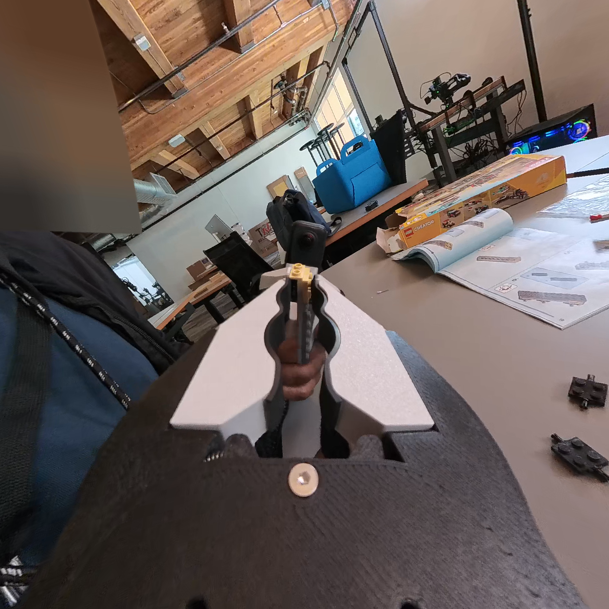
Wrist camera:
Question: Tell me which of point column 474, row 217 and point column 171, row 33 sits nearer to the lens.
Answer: point column 474, row 217

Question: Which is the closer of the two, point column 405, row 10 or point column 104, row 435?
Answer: point column 104, row 435

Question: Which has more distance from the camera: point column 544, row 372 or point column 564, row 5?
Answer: point column 564, row 5

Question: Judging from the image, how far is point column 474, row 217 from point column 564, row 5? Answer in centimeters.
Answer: 311.7

